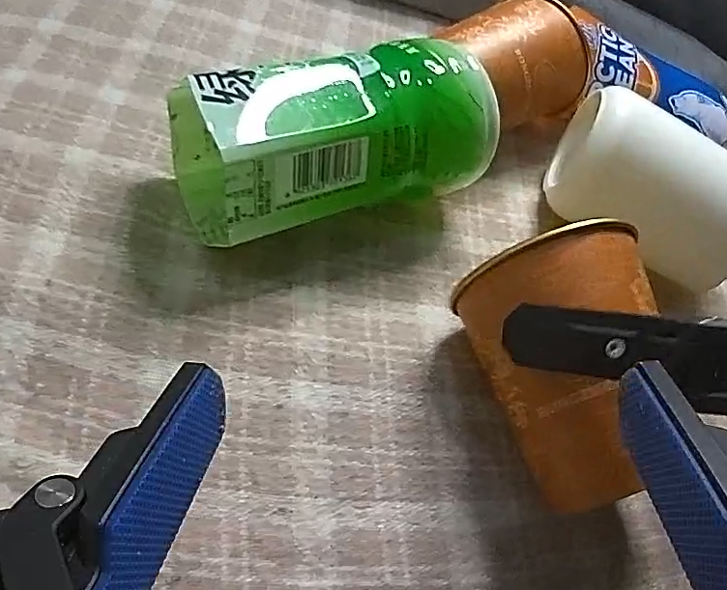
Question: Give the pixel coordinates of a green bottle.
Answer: (x=330, y=139)

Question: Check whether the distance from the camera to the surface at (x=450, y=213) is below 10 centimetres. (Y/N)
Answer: N.

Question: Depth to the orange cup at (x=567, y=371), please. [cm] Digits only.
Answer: 15.6

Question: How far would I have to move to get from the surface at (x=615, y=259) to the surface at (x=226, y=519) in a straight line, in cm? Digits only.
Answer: 13.9

